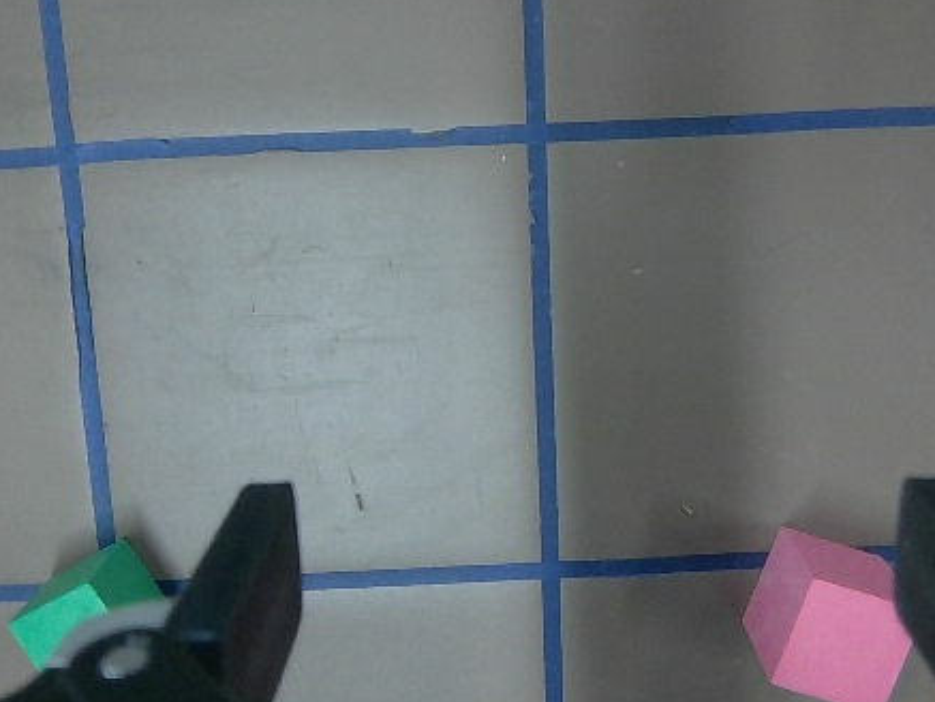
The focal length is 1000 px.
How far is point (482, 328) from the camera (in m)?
0.524
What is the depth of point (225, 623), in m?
0.111
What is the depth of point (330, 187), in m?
0.512
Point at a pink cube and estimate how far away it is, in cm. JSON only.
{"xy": [824, 617], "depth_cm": 48.6}
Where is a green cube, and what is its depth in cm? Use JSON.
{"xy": [78, 604], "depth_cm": 49.0}
